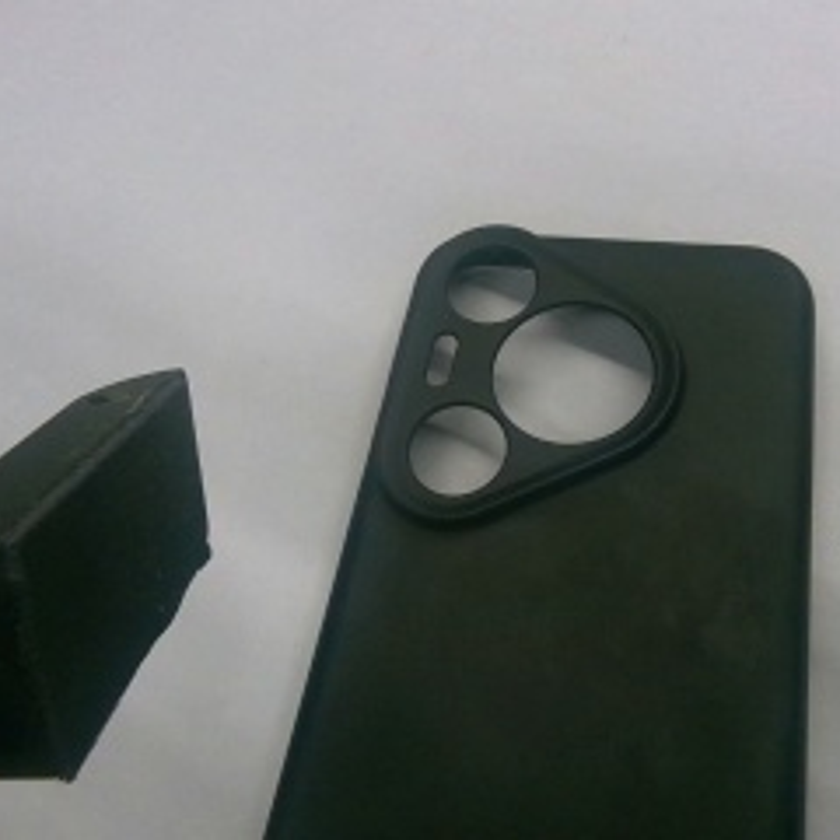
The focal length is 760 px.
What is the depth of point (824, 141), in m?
0.167
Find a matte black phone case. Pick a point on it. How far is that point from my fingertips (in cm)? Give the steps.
Where the fingertips would meet: at (535, 464), depth ≈ 11.2 cm
Matte black phone case: at (554, 691), depth ≈ 11.5 cm
Forward = object depth - fingertip depth = 11.5 - 11.2 = 0.3 cm
Right of the fingertips ≈ 0.3 cm
Down from the fingertips ≈ 3.5 cm
Total distance = √(forward² + right² + down²) = √(0.3² + 0.3² + 3.5²) = 3.5 cm
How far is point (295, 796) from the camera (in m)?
0.115
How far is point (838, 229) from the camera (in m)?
0.156
